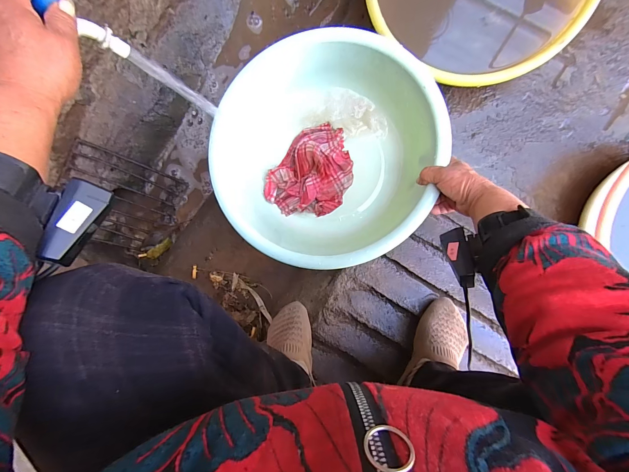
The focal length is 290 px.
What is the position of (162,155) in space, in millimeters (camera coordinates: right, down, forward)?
(-353, -186, 673)

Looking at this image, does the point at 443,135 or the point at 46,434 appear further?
the point at 443,135

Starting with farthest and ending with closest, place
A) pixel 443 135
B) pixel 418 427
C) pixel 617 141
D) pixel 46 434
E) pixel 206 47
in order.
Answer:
pixel 206 47 > pixel 617 141 > pixel 443 135 > pixel 46 434 > pixel 418 427

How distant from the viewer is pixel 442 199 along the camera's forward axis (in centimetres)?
46.0

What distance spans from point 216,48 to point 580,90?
721 mm

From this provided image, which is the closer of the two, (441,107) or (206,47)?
(441,107)

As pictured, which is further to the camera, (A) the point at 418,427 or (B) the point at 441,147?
(B) the point at 441,147

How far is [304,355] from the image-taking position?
0.509 m

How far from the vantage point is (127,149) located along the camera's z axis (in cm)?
61.1

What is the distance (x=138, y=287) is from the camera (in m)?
0.239

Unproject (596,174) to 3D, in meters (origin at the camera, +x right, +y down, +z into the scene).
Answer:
(0.520, -0.114, 0.536)

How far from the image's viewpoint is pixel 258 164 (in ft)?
1.884

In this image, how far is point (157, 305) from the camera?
23.5 cm

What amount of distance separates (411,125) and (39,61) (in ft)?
1.554

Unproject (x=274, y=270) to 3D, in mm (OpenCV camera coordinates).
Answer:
(-87, 74, 625)

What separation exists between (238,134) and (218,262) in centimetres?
27.7

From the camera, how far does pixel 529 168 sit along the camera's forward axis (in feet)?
1.807

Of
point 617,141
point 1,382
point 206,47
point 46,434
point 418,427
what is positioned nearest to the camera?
point 418,427

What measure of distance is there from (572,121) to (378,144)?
1.154ft

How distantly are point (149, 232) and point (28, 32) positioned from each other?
51.8cm

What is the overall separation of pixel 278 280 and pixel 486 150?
0.488m

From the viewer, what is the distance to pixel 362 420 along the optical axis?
15.0 cm

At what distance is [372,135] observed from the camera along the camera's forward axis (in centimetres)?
57.0
